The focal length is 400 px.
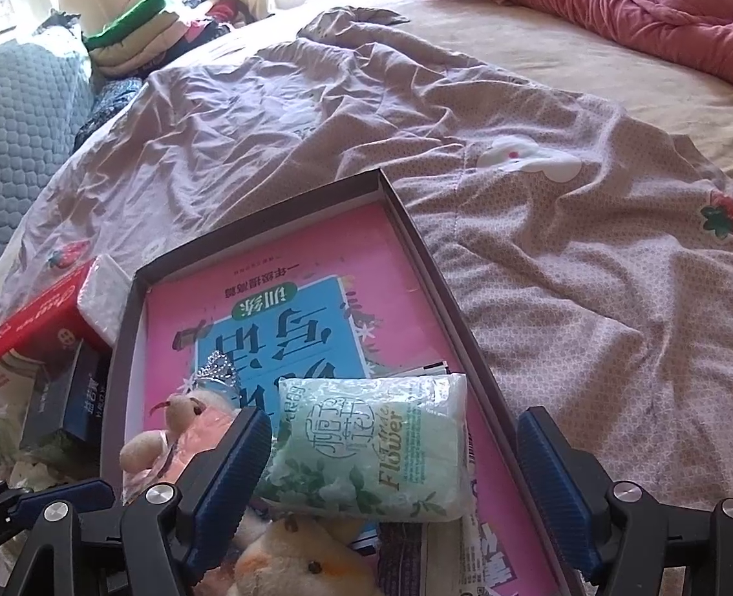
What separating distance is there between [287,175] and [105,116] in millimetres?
1203

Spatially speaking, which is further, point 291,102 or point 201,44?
point 201,44

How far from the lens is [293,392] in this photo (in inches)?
5.97

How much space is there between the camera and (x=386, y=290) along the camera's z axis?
25.2 cm

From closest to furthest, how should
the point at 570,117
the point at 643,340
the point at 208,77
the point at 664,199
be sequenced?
the point at 643,340
the point at 664,199
the point at 570,117
the point at 208,77

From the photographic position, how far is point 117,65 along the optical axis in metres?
1.348

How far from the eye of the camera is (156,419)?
237 millimetres

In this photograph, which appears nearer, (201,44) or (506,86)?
(506,86)

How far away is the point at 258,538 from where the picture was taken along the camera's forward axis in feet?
0.426

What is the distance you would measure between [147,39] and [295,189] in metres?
1.734

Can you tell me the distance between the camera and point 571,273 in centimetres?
21.8

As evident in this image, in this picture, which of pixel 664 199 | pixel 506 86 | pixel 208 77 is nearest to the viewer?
pixel 664 199

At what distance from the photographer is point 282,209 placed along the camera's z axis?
299 millimetres

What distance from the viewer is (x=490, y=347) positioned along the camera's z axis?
0.674 ft

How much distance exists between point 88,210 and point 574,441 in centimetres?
68.3

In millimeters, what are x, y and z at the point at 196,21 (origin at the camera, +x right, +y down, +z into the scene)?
(-814, -1275, 1403)

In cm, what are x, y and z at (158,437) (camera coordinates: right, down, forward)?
(-11.8, 7.6, 19.1)

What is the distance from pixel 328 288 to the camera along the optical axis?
10.49 inches

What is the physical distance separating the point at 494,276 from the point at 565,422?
10.2cm

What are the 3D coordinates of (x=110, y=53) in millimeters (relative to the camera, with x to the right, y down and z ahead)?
(-1203, -1117, 1299)

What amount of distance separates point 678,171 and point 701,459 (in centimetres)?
22.2

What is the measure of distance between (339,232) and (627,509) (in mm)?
265

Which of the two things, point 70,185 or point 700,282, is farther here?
point 70,185
